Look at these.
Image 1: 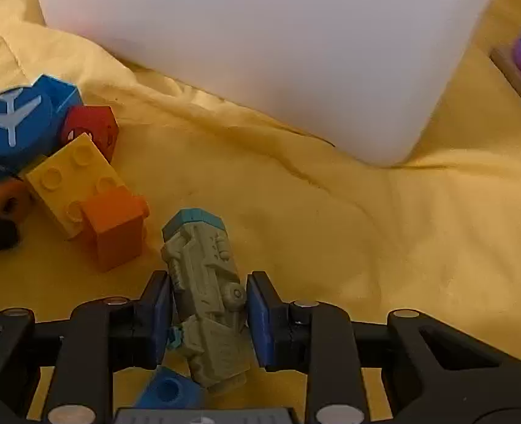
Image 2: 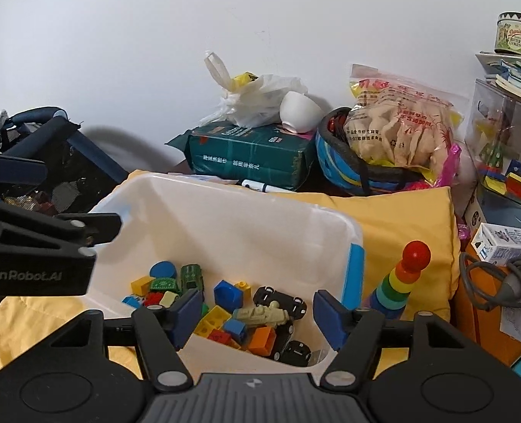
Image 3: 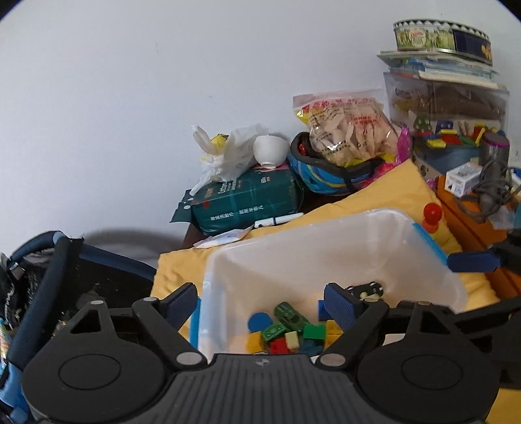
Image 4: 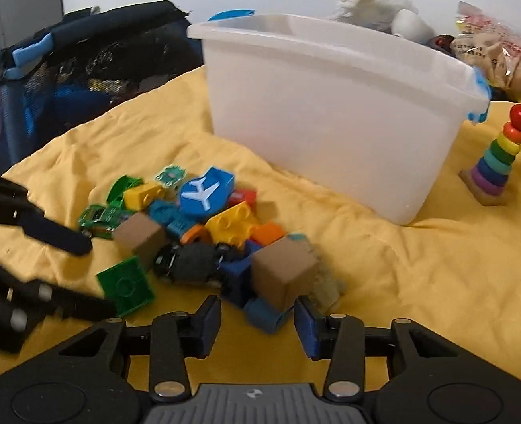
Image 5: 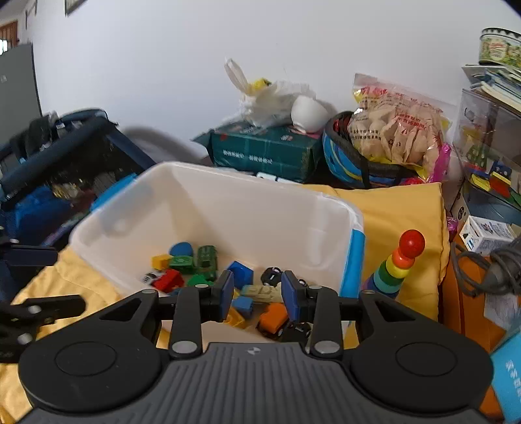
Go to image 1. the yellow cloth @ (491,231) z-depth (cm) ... 20
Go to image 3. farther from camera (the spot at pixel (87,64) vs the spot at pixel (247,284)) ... spot at pixel (87,64)
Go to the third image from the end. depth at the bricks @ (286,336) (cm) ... 29
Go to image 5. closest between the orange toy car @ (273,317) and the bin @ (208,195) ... orange toy car
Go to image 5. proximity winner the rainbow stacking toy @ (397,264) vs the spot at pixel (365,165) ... rainbow stacking toy @ (397,264)
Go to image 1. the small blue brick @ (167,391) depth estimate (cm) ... 12
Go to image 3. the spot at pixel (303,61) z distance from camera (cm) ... 51
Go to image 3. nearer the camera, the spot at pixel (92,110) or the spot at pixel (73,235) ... spot at pixel (92,110)
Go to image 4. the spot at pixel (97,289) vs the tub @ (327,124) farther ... tub @ (327,124)
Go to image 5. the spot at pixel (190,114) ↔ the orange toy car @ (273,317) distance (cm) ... 75
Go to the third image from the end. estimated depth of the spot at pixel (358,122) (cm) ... 47
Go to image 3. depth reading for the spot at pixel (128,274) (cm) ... 78
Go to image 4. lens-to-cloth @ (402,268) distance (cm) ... 21
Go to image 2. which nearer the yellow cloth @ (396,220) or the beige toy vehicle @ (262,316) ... beige toy vehicle
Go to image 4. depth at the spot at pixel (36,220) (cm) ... 15
